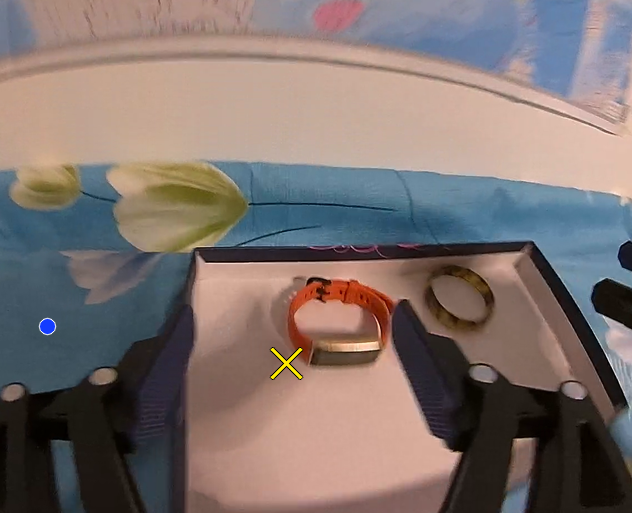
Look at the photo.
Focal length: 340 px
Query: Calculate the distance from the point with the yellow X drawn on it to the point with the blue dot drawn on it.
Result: 6.6 inches
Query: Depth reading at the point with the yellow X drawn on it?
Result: 7.9 inches
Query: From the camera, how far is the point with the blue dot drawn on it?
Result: 7.0 inches
